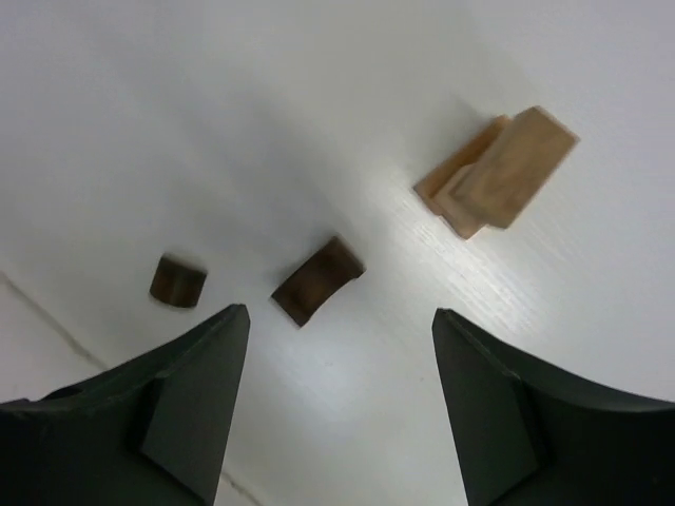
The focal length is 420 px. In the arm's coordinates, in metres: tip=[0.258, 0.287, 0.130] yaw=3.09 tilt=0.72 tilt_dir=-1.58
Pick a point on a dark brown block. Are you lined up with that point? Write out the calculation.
Dark brown block: at (333, 266)
Where the gripper would land if it went straight down: (347, 265)
Gap right in the picture ~ -0.009 m
Gap up in the picture ~ 0.000 m
Picture right, in the arm's axes = (cos(yaw), sin(yaw)) = (cos(3.09), sin(3.09)) = (-0.999, 0.052)
Picture up, in the arm's axes = (-sin(yaw), cos(yaw)) = (-0.052, -0.999)
Move = gap right * picture right + gap up * picture up = -0.009 * (-0.999, 0.052) + 0.000 * (-0.052, -0.999) = (0.009, 0.000) m
Goal = tip + move = (0.258, 0.287) + (0.009, 0.000) = (0.267, 0.287) m
Distance to move = sqrt(0.009**2 + 0.000**2) = 0.009 m
Lined up (within 0.02 m)? 0.009 < 0.02, so yes
